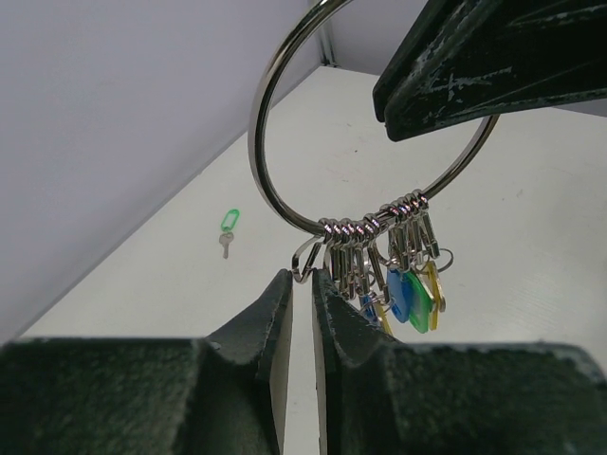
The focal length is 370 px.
Distance from camera to the green tag at pixel (226, 227): does it exceed 50 centimetres? Reply YES or NO.
=> YES
What's the depth of the point at (90, 103) in this frame, in centimetres? No need to be exact.
=> Around 58 centimetres
Tell me if the point at (327, 211) is farther away than the point at (520, 311). Reply YES or NO.
=> YES
Find the real distance, not the image one, between the point at (211, 159) and the green tag at pixel (226, 227). Answer in centimetres. No need to be exact.
=> Around 21 centimetres
Of the point at (211, 159) and the point at (467, 72), which is a longer way from the camera?
=> The point at (211, 159)
The point at (250, 22) or the point at (567, 336): which one is nearer the camera?
=> The point at (567, 336)
How far off is the point at (327, 211) from the point at (467, 72), in centimetres? No need to be exact.
=> Around 50 centimetres
